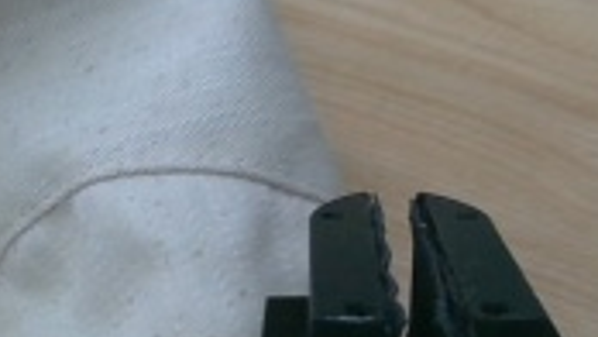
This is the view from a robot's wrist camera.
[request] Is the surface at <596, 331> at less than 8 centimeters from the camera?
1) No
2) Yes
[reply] 1
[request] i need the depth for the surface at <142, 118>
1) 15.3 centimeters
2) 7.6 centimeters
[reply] 1
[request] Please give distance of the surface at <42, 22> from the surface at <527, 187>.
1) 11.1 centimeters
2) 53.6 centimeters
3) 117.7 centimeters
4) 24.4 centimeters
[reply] 1
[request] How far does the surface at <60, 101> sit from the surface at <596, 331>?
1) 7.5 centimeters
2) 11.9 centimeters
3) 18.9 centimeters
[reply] 2
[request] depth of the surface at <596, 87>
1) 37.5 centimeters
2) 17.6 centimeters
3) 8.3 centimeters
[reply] 2
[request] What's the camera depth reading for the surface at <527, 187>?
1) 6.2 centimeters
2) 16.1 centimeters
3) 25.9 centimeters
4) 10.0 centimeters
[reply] 2
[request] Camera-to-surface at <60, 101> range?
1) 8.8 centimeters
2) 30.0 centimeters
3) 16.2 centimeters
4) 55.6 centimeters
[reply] 3
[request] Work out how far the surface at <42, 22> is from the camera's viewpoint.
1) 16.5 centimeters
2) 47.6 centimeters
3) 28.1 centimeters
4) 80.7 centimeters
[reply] 1
